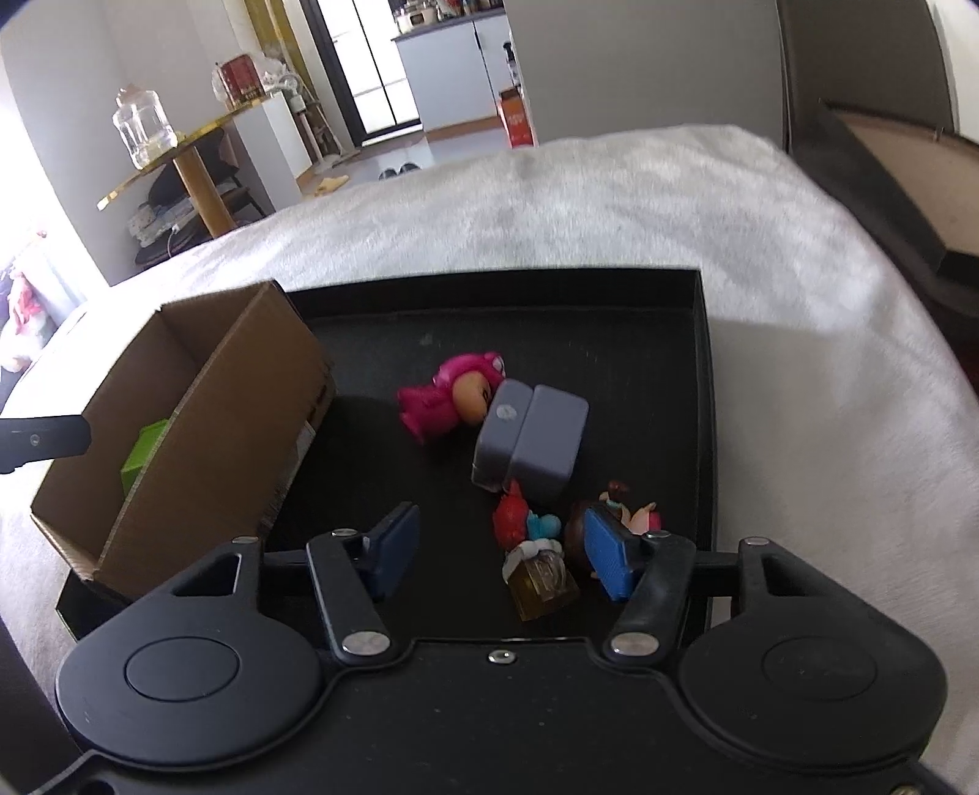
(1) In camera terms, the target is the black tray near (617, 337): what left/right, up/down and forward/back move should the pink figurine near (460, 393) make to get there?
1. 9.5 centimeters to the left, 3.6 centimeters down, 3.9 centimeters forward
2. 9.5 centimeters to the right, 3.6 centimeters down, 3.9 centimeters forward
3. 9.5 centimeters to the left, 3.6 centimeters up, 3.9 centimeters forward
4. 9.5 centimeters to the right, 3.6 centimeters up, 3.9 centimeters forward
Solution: 4
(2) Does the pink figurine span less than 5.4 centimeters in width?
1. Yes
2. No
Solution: 1
